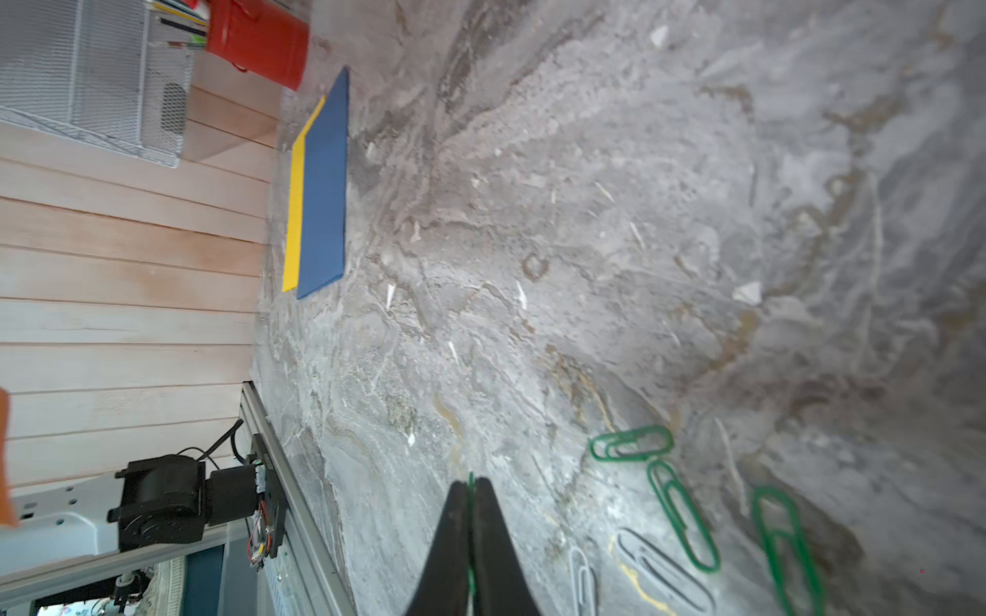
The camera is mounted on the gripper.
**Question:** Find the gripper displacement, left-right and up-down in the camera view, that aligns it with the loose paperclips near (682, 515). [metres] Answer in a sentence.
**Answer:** It needs 0.062 m right and 0.011 m down.

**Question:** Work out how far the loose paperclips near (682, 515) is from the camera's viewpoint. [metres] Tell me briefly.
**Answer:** Maybe 0.102 m.

